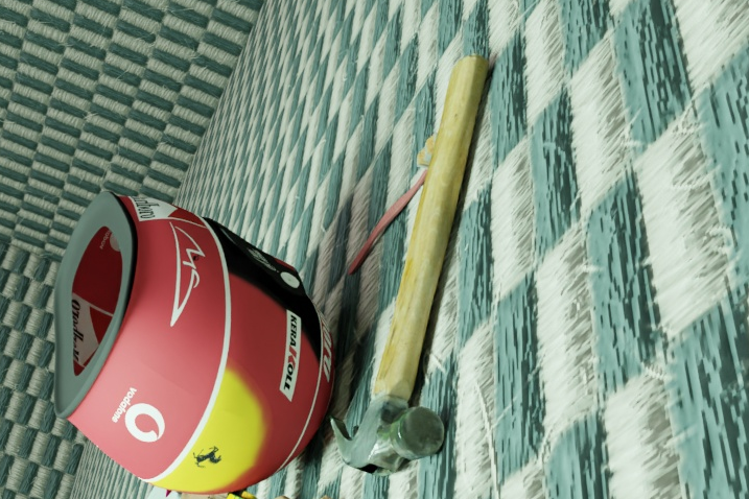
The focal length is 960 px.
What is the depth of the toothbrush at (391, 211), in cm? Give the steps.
Opposite edges: (434, 136), (347, 275)
True size across the view: about 13.9 cm
Size in the image = sqrt((434 - 347)^2 + (275 - 136)^2) = 164 px
Depth = focal length * true size / size in the image = 960 * 13.9 / 164 = 81.4 cm
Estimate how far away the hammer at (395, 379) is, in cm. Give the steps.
Opposite edges: (454, 68), (403, 467)
True size across the view: about 28.6 cm
Size in the image = sqrt((454 - 403)^2 + (467 - 68)^2) = 402 px
Depth = focal length * true size / size in the image = 960 * 28.6 / 402 = 68.3 cm
